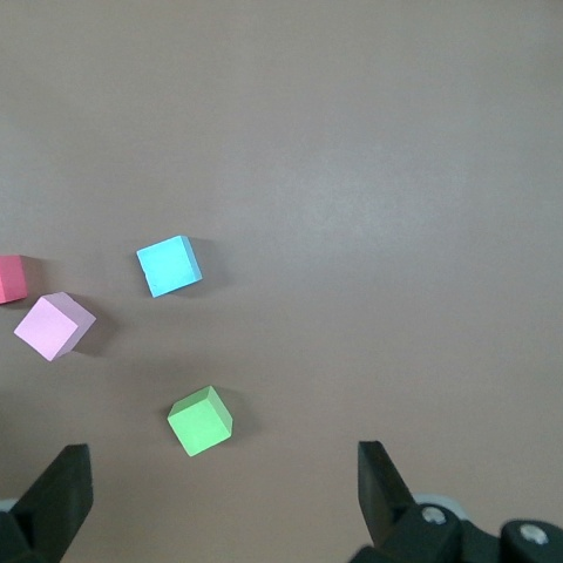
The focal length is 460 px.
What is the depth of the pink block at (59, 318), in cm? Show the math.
True span ≈ 8.0 cm
Edges: (35, 349), (74, 300)
Span in pixels = √((74 − 35)² + (349 − 300)²) = 63 px
Distance from the camera = focal length × true span ÷ span in pixels = 460 × 8.0 ÷ 63 = 58.4 cm
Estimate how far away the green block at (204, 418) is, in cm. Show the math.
True span ≈ 7.0 cm
Edges: (176, 433), (225, 408)
Span in pixels = √((225 − 176)² + (433 − 408)²) = 55 px
Distance from the camera = focal length × true span ÷ span in pixels = 460 × 7.0 ÷ 55 = 58.5 cm
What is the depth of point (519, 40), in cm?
59.4
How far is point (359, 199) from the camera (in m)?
0.611
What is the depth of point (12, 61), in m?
0.600
